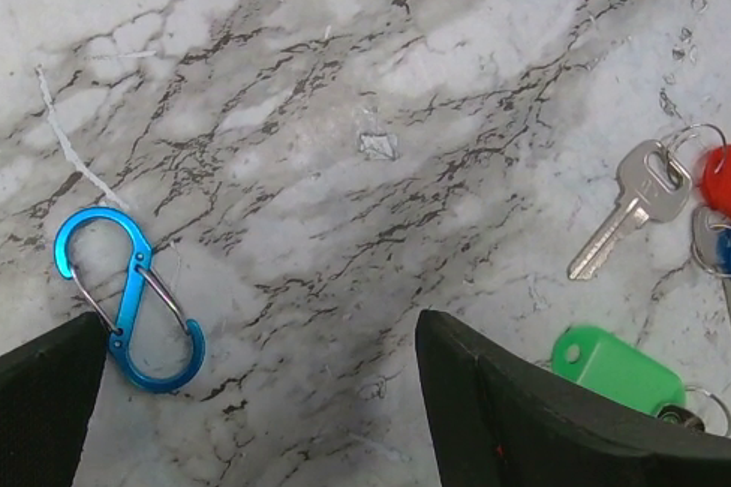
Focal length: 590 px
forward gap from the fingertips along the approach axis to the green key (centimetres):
0.7
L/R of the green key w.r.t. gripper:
right
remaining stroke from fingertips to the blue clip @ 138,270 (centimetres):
1.3
